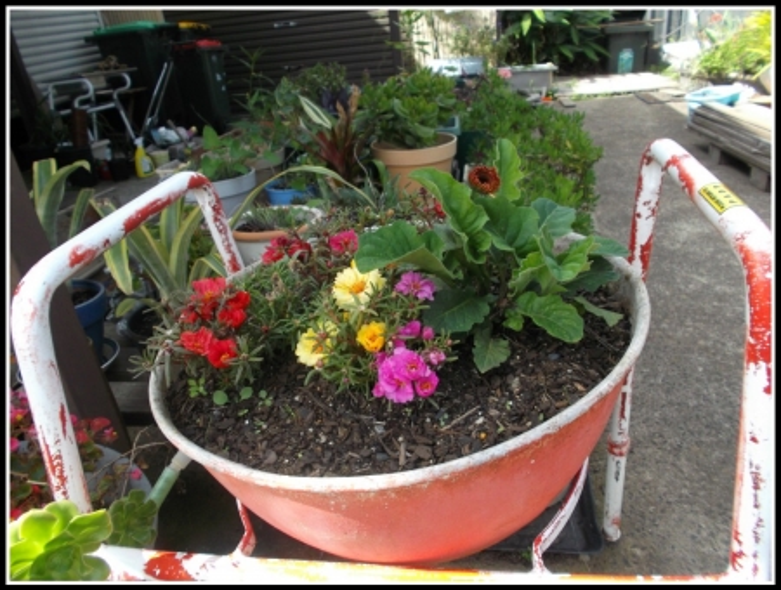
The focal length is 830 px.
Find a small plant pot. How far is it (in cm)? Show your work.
Location: (264, 238)
Edge pixels: (240, 250), (320, 210)
Size in the image = sqrt((320 - 240)^2 + (250 - 210)^2) = 89 px
True size: about 22.4 cm
Depth = focal length * true size / size in the image = 830 * 22.4 / 89 = 208.9 cm
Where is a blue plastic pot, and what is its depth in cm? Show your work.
Location: (92, 313)
Edge pixels: (89, 280), (101, 361)
Size in the image = sqrt((101 - 89)^2 + (361 - 280)^2) = 82 px
True size: about 21.2 cm
Depth = focal length * true size / size in the image = 830 * 21.2 / 82 = 214.6 cm
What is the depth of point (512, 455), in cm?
116.8
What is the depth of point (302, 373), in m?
1.357
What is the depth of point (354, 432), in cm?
126.8
